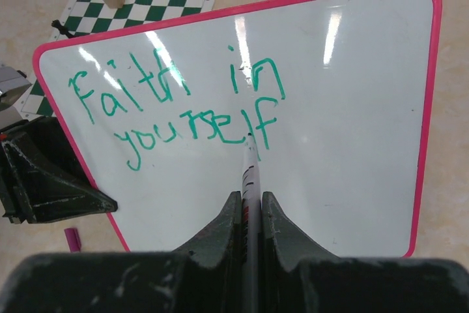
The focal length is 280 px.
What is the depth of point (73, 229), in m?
0.427
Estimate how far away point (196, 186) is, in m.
0.301
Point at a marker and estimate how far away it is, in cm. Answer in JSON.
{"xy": [249, 178], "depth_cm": 14.9}
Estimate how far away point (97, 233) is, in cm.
42.3
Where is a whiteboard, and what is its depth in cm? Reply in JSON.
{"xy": [309, 71], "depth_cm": 23.0}
